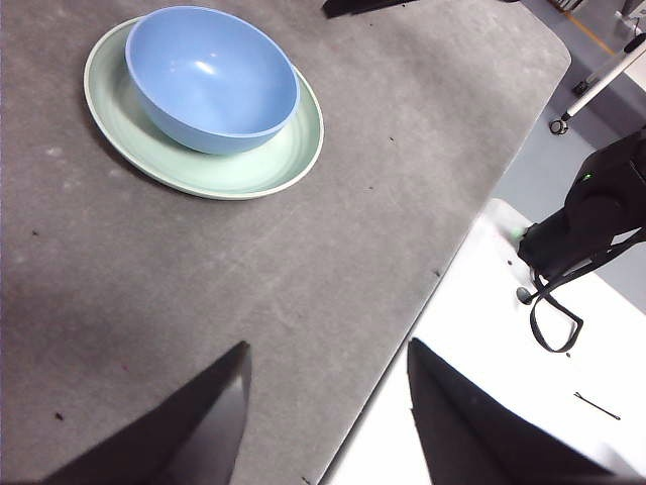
Looking at this frame, how far are the fingertips from the black strap at 534,321, in mm?
389 mm
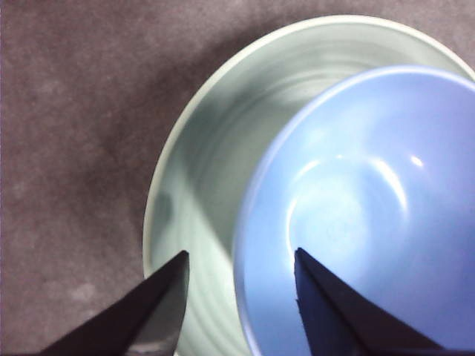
Looking at this frame, how far are the fingertips from the bowl at 356,208, in mm?
76 mm
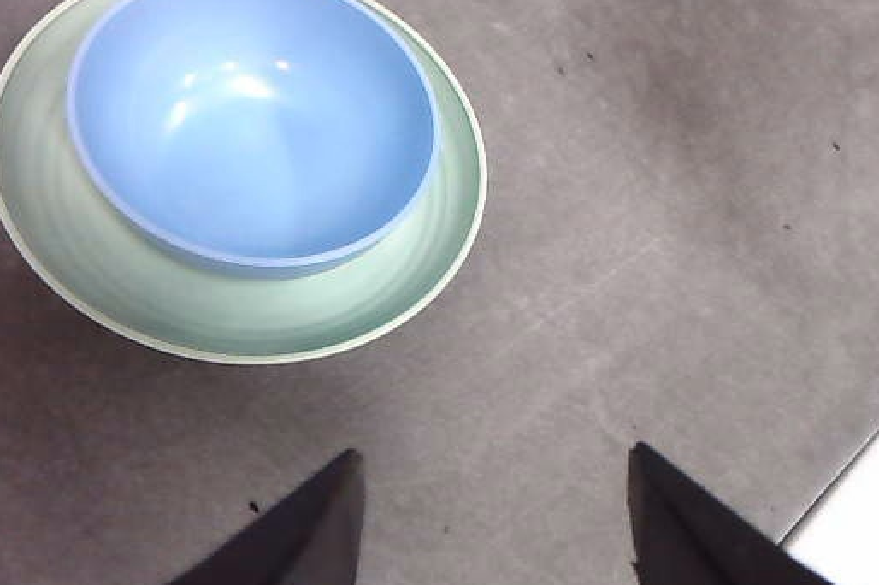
Looking at this frame, how far are the fingertips from the plate at 212,307, in mm?
219 mm
